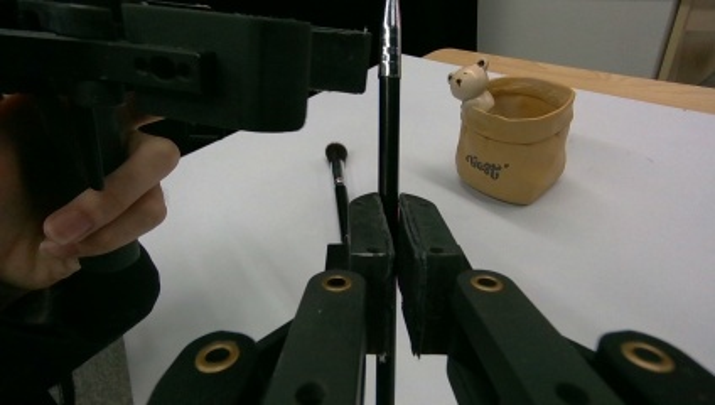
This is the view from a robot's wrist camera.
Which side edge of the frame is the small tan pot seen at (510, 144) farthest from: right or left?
left

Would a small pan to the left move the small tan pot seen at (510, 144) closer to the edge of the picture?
yes

